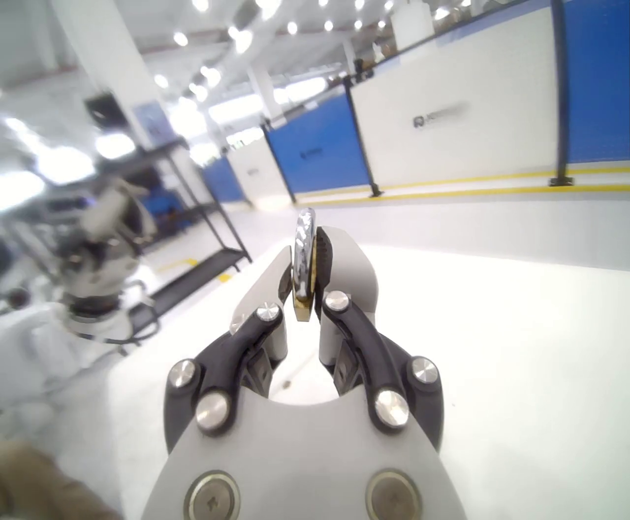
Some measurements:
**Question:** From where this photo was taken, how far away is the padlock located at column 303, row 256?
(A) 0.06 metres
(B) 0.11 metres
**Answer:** B

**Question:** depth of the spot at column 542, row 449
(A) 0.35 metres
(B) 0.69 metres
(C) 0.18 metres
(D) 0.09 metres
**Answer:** C

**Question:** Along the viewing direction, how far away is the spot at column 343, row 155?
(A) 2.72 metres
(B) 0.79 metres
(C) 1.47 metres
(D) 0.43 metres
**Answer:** A

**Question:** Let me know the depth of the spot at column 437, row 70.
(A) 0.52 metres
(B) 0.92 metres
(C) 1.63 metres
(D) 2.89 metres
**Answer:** C

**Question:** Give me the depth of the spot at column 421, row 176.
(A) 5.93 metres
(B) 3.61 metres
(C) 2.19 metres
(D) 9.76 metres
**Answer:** C

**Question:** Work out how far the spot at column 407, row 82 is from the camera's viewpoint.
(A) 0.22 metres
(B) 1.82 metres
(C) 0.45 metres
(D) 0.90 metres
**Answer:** B

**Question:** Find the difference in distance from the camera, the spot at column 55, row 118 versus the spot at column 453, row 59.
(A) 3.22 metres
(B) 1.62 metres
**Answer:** B

